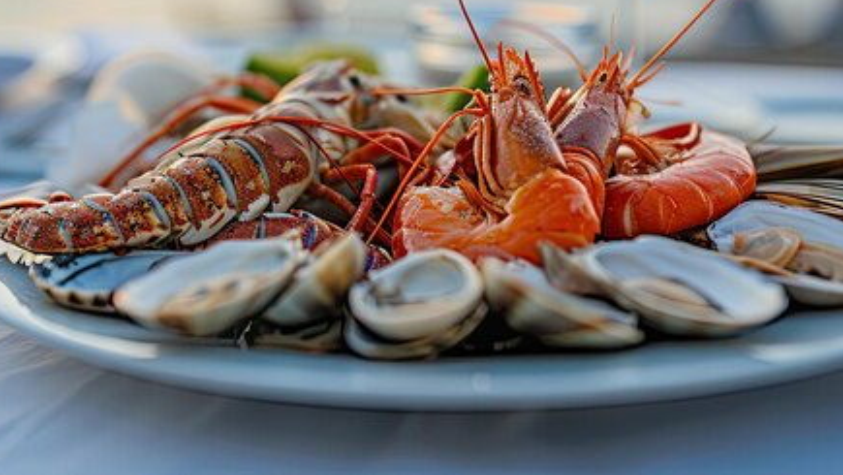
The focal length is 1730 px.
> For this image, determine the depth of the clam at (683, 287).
Roughly 23.0 inches
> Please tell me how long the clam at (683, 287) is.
Roughly 2.9 inches
